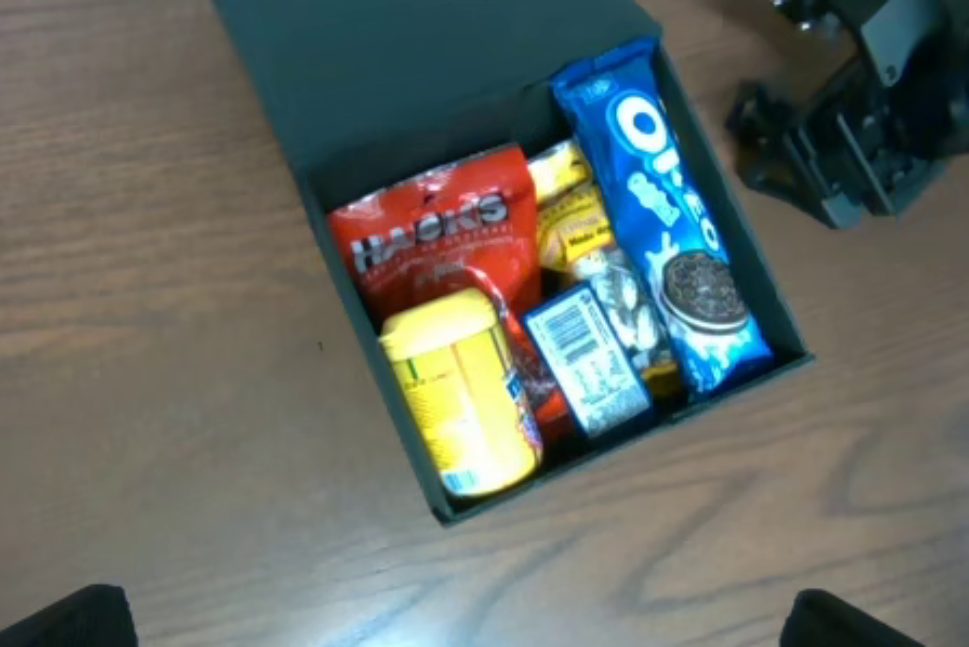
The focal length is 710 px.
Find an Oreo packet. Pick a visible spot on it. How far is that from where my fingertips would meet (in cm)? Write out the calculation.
Where the fingertips would meet: pixel (444, 625), depth ≈ 9.5 cm
Oreo packet: pixel (606, 85), depth ≈ 33.7 cm
Ahead = object depth − fingertip depth = 33.7 − 9.5 = 24.2 cm
Right of the fingertips ≈ 7.6 cm
Down from the fingertips ≈ -17.4 cm
Straight-line distance = √(ahead² + right² + down²) = √(24.2² + 7.6² + (-17.4)²) = 30.8 cm
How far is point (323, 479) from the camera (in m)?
0.391
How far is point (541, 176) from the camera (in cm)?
38.3
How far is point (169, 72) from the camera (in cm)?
41.1
